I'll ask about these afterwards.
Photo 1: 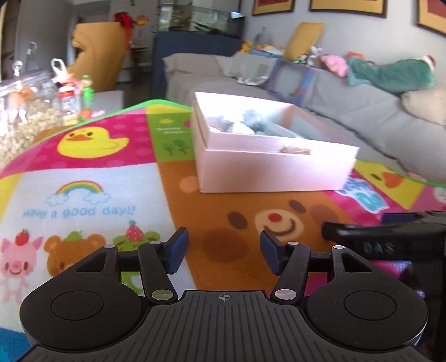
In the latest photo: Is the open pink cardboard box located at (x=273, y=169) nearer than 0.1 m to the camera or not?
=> Nope
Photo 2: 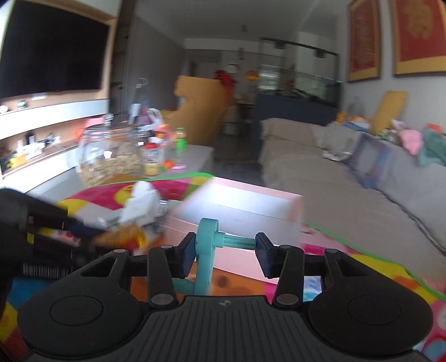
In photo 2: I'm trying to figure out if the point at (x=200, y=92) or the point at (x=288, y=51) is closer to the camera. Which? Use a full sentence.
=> Comparing the point at (x=200, y=92) with the point at (x=288, y=51), the nearer to the camera is the point at (x=200, y=92).
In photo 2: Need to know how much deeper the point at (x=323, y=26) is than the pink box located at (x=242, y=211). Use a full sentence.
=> With the pink box located at (x=242, y=211) set to zero depth, the point at (x=323, y=26) sits at 1.991 m.
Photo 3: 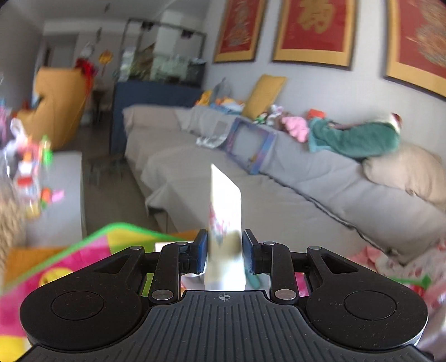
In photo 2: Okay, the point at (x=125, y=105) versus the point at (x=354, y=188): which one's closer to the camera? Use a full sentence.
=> When the point at (x=125, y=105) and the point at (x=354, y=188) are compared by distance to the camera, the closer is the point at (x=354, y=188).
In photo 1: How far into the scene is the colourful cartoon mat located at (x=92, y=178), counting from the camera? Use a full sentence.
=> Measured from the camera, the colourful cartoon mat located at (x=92, y=178) is 0.208 m away.
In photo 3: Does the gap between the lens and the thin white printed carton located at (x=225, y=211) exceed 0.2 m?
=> Nope
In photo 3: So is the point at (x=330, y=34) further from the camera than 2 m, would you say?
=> Nope
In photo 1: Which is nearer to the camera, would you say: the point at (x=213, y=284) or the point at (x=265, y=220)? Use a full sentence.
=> Of the point at (x=213, y=284) and the point at (x=265, y=220), the one in front from the camera's view is the point at (x=213, y=284).
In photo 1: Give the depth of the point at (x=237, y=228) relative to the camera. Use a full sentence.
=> The z-distance from the camera to the point at (x=237, y=228) is 0.185 m.
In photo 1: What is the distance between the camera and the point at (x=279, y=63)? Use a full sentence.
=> The camera is separated from the point at (x=279, y=63) by 1.275 m.
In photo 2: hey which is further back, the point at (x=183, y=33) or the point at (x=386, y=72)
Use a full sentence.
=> Between the point at (x=183, y=33) and the point at (x=386, y=72), the greater distance from the camera belongs to the point at (x=183, y=33).
